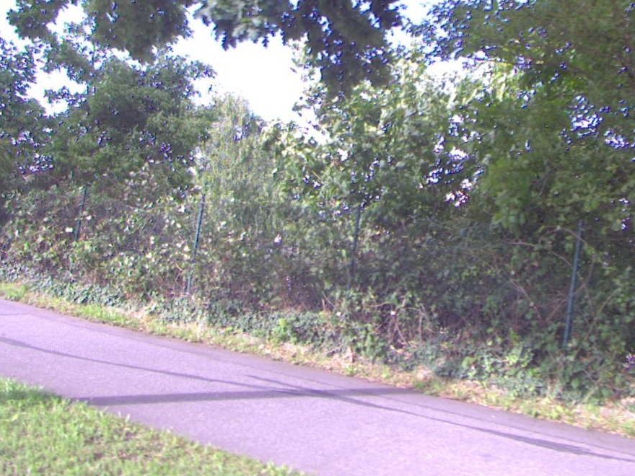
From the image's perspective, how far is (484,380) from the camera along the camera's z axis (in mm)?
7491

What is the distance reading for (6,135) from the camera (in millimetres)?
14570

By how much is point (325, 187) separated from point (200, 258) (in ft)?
7.00

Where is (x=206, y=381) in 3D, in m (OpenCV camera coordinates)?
(-1.09, 1.37, 7.02)

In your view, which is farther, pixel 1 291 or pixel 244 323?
pixel 1 291

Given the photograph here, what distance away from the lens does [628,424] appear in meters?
6.52

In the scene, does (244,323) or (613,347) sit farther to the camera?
(244,323)

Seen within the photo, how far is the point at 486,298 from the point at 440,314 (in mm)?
717

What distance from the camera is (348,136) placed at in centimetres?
1026

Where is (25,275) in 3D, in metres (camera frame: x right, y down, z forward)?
(-4.99, 0.62, 12.42)

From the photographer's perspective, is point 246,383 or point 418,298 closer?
point 246,383

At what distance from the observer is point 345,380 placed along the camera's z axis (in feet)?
25.0

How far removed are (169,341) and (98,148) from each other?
6405mm

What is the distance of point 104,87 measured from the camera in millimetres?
13444

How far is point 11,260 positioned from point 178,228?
9.86ft

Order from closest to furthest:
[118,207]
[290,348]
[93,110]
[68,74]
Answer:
[290,348], [118,207], [93,110], [68,74]

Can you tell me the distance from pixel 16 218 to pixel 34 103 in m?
4.45

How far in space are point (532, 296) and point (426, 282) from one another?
1597 millimetres

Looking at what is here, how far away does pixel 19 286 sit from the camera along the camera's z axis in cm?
1214

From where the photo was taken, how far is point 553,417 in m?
6.71

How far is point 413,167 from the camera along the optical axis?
11.6 metres

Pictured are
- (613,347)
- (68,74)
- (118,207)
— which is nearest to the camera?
(613,347)

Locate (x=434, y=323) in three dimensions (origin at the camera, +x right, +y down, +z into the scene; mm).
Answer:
(1355, 955, 8177)
